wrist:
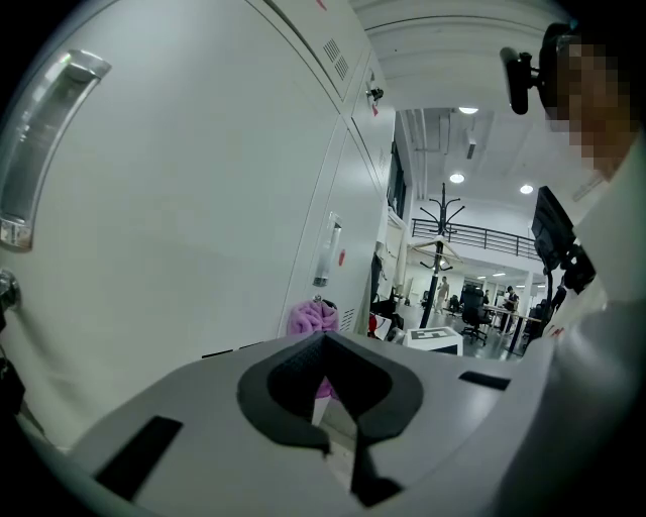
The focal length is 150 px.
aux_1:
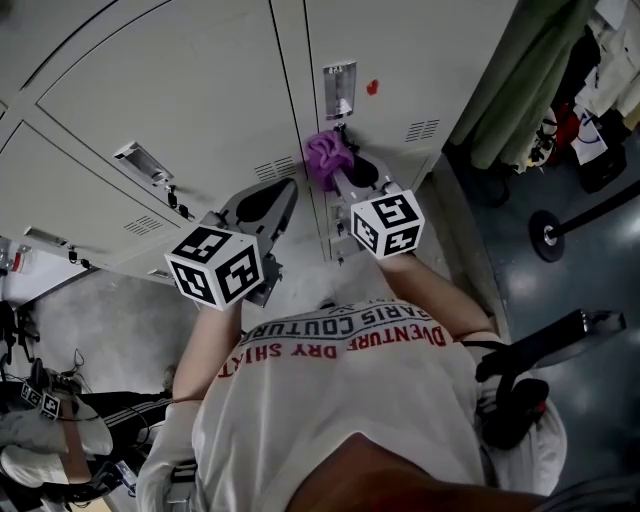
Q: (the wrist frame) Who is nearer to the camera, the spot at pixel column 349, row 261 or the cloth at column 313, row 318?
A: cloth at column 313, row 318
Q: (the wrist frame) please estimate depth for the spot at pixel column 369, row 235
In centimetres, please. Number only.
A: 38.4
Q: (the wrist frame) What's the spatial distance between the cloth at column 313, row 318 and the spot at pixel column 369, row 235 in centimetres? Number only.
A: 28.0
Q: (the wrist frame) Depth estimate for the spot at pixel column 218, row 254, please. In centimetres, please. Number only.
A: 9.8
